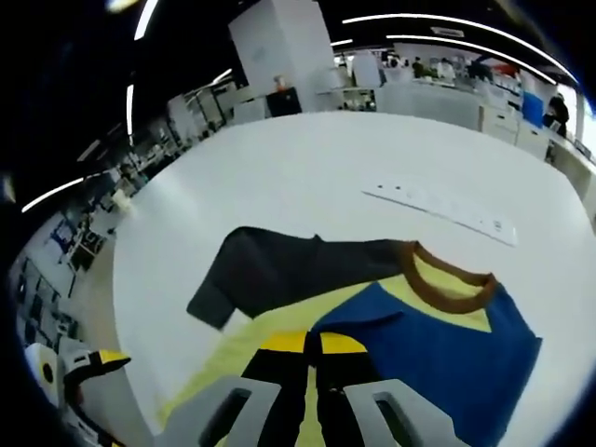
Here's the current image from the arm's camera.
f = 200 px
Prompt: From this vantage point, how far off is the surface at (197, 383)? A rough figure will do. Tell me briefly.
Response: Somewhere near 17 cm.

Prompt: What is the direct line distance between the surface at (356, 233) and the surface at (465, 147)? A rough figure will do. Tell me briefly.
Response: Somewhere around 47 cm.

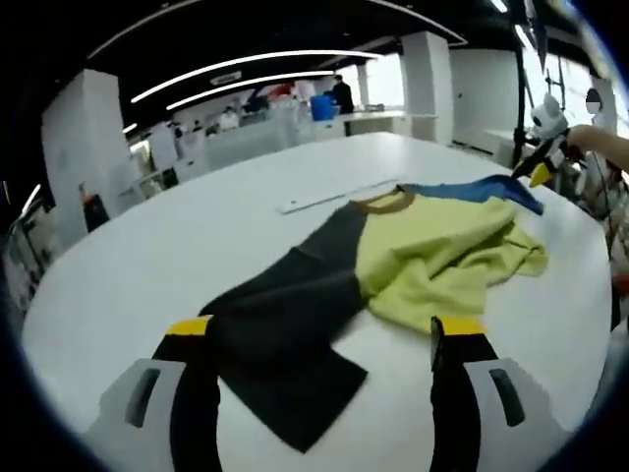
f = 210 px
Prompt: From this vantage point, how far off is the surface at (183, 107)? A rough figure will do. Tell me briefly.
Response: Somewhere near 427 cm.

Prompt: What is the direct line distance between the surface at (263, 334) and the surface at (249, 211)? A rough figure will do. Tell me briefly.
Response: Somewhere around 30 cm.

